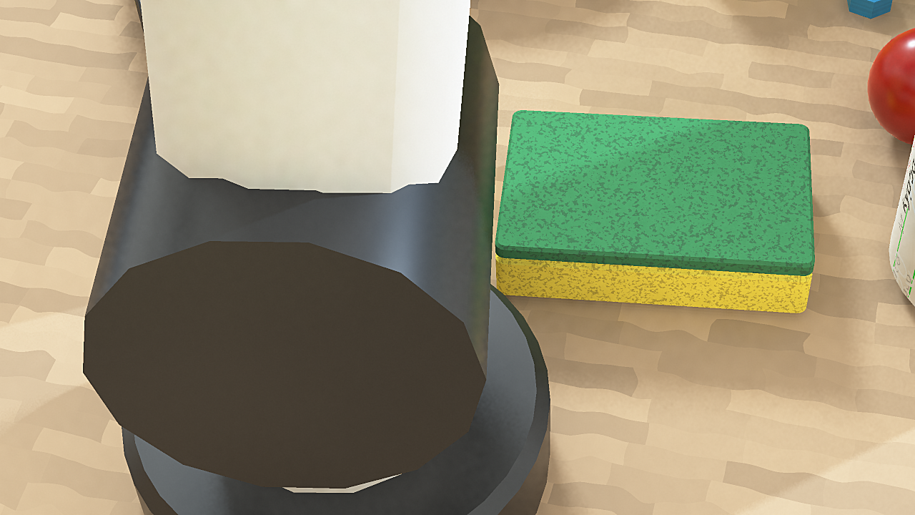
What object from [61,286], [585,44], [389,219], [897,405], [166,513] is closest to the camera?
[389,219]

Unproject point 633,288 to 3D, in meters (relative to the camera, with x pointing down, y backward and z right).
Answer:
(0.010, -0.527, 0.058)

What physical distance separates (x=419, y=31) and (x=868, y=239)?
263 mm

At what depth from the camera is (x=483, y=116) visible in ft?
1.381

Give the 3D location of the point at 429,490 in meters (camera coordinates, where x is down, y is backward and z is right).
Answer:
(0.065, -0.446, -0.008)

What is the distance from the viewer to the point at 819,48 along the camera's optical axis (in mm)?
617

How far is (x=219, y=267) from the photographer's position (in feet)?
1.161

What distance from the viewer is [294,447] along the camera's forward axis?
15.91 inches

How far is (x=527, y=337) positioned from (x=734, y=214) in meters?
0.090

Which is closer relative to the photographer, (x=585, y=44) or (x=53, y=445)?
(x=53, y=445)

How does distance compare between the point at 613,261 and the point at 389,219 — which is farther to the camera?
the point at 613,261

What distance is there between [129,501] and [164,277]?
15.4 centimetres

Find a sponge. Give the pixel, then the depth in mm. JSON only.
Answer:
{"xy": [657, 211], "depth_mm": 528}

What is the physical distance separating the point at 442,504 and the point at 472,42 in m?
0.127

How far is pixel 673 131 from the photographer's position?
553mm

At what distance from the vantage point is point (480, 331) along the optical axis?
1.249ft

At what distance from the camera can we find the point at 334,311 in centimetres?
36.3

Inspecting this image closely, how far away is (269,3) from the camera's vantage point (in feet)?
1.044
